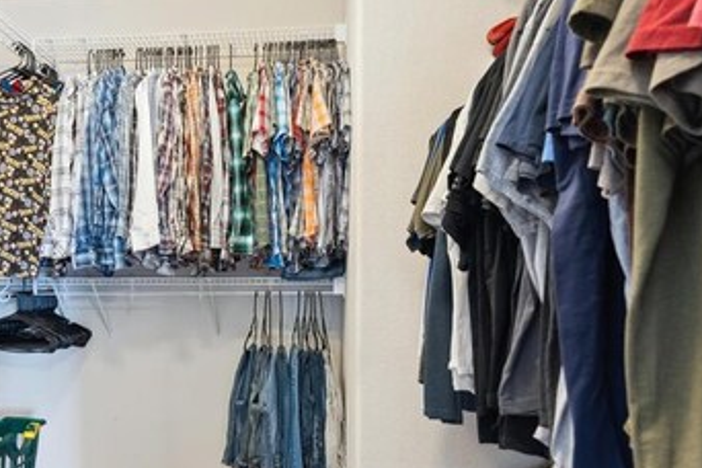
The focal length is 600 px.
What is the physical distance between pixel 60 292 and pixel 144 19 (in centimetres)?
126

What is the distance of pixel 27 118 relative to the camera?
2.14 m

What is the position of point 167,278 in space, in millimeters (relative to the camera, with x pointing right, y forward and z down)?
(-775, 2389, 187)

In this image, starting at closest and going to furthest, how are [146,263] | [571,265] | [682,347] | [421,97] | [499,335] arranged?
[682,347] < [571,265] < [499,335] < [421,97] < [146,263]

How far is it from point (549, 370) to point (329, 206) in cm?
129

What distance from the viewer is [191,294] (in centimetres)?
244

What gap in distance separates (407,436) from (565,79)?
110cm

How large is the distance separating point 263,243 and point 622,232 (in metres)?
1.47

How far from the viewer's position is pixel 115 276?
2.40 meters

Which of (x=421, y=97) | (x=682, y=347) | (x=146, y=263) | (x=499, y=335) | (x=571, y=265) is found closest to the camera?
(x=682, y=347)

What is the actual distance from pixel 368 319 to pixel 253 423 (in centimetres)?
83

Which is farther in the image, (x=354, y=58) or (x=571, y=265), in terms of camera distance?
(x=354, y=58)

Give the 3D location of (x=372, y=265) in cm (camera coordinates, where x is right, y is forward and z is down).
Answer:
(5, 166, 9)

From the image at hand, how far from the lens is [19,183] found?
2.10 meters

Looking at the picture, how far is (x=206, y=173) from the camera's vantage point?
6.84 ft

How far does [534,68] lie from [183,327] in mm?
1931

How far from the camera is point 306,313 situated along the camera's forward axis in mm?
2472

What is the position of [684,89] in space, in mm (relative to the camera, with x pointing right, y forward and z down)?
(283, 599, -121)

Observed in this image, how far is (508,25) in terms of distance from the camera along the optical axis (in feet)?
4.51

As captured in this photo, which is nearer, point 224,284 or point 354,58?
point 354,58

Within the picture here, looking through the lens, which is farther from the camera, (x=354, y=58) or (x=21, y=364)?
(x=21, y=364)

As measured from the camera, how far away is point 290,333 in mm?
2473

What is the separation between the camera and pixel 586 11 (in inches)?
27.1
